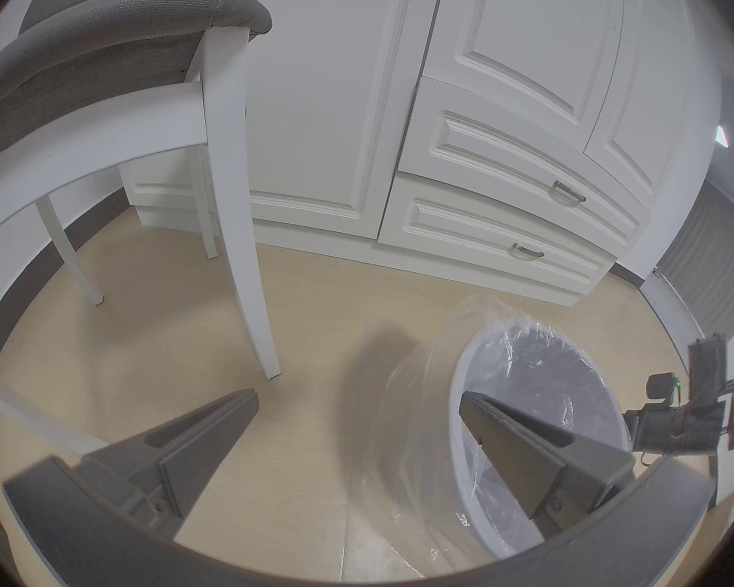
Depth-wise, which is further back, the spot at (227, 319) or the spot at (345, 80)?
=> The farther one is the spot at (227, 319).
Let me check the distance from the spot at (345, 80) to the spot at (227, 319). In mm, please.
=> Roughly 500 mm.
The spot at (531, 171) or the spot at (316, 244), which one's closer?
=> the spot at (531, 171)
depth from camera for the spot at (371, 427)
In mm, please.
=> Roughly 326 mm from the viewpoint.
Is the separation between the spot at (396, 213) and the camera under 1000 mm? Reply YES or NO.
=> YES
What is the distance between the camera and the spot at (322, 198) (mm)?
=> 467 mm from the camera.
